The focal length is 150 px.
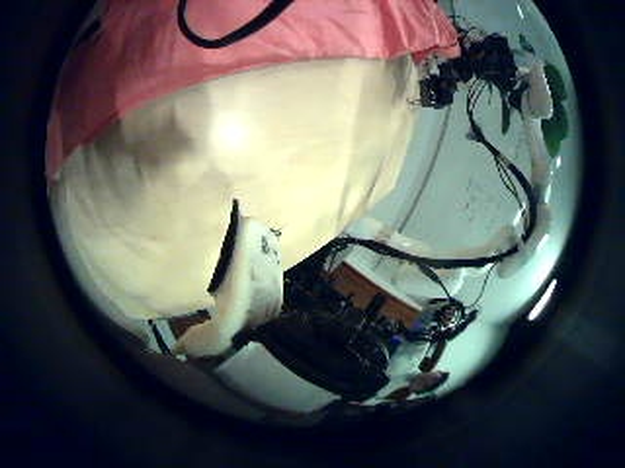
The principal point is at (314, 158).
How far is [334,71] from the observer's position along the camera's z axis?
163mm

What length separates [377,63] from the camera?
225 millimetres

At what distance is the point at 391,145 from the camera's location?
0.43m

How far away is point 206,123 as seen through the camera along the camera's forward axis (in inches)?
3.64

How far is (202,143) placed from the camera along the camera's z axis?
0.310 feet

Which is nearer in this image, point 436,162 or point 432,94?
point 432,94

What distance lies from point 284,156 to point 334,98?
0.322 feet

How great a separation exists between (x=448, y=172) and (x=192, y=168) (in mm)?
1295

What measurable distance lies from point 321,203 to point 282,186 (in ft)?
0.34

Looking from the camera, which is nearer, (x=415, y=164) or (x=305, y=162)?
(x=305, y=162)

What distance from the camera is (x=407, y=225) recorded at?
3.597 feet

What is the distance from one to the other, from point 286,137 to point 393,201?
4.305ft

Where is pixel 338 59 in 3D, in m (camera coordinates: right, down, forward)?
(0.030, -0.122, 0.160)

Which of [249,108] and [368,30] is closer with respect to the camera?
[249,108]

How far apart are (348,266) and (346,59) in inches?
73.51

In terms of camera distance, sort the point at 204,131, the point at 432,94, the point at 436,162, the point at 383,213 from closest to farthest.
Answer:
the point at 204,131, the point at 432,94, the point at 436,162, the point at 383,213

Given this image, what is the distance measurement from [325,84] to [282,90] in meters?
0.06

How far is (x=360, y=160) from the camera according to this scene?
300 millimetres

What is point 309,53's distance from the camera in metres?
0.11

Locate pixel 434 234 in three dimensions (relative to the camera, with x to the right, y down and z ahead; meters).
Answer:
(1.008, 0.649, 0.925)

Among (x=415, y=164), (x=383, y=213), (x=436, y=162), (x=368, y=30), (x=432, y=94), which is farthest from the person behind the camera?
(x=383, y=213)

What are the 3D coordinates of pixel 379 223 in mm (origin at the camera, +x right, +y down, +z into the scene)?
(223, 224, 456)

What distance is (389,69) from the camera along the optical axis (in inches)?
10.41
